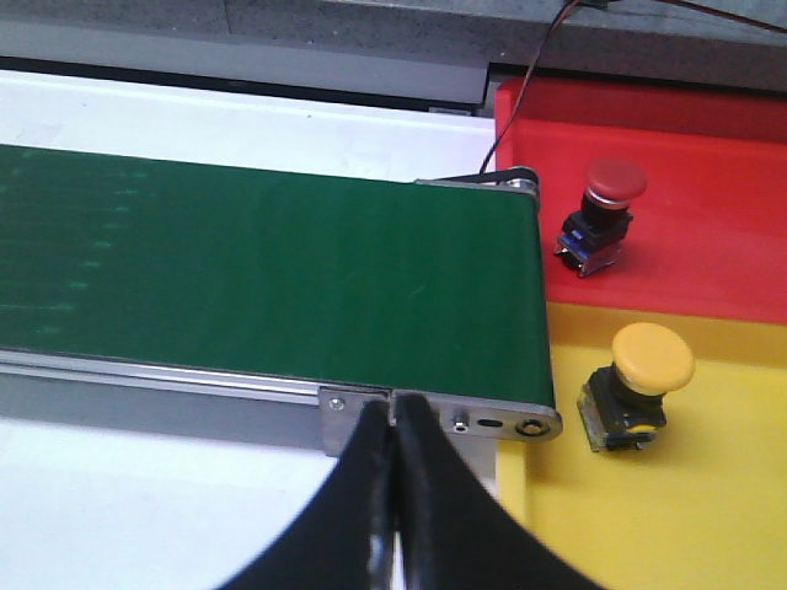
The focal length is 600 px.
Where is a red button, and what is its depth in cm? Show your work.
Location: (612, 178)
Edge pixels: (587, 180), (646, 180)
Size in pixels = 646 − 587 = 59 px
True size ≈ 3.5 cm
Depth = focal length × true size / size in pixels = 600 × 3.5 / 59 = 35.6 cm
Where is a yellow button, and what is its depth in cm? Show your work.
Location: (654, 359)
Edge pixels: (612, 358), (692, 358)
Size in pixels = 692 − 612 = 80 px
True size ≈ 3.7 cm
Depth = focal length × true size / size in pixels = 600 × 3.7 / 80 = 27.8 cm
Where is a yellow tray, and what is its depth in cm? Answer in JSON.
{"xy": [684, 513], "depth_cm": 31.4}
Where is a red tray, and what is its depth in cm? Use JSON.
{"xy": [706, 240], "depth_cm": 44.6}
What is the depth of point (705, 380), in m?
0.37
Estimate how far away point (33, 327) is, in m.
0.30
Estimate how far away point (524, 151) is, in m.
0.51
